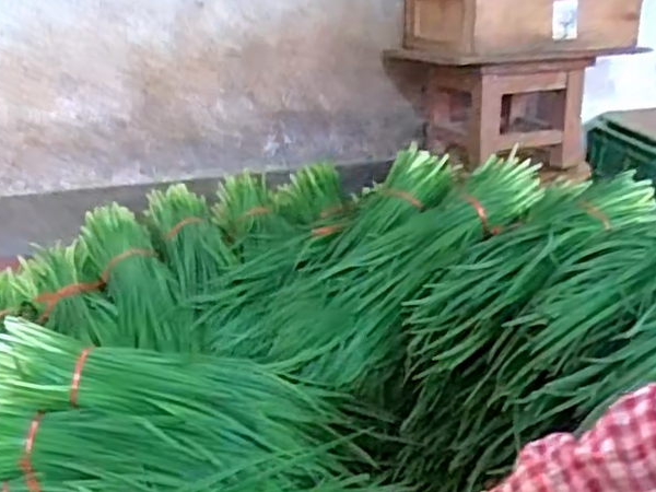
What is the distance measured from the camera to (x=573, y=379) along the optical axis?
75.2 centimetres

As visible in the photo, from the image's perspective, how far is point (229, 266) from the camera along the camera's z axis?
1.074 metres

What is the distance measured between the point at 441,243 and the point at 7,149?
894mm

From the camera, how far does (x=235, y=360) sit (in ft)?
3.019

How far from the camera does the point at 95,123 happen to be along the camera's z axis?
140.9 cm

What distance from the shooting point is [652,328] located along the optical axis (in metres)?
0.815

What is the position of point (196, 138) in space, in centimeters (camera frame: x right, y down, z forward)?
(-27.2, -22.2, 148.7)

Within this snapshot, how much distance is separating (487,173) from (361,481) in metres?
0.484

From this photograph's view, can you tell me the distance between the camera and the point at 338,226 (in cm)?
110.4

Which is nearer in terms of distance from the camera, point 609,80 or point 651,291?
point 651,291

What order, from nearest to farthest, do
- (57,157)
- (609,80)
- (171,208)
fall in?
1. (171,208)
2. (57,157)
3. (609,80)

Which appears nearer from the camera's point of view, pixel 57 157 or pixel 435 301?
pixel 435 301

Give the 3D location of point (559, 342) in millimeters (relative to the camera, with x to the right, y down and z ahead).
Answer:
(255, 107, 795)

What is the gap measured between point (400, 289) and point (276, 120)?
0.715 metres

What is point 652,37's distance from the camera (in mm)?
1550

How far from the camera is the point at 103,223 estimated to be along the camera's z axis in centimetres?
112.1

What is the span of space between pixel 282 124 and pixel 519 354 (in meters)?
0.870

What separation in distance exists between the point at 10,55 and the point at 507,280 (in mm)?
980

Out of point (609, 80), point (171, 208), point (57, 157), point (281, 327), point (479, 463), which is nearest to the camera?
point (479, 463)

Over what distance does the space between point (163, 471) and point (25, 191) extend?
2.709 feet

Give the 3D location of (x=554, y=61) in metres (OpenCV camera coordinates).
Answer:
(0.403, -0.328, 1.282)

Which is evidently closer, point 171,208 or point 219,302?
point 219,302

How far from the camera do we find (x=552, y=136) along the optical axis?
1371mm
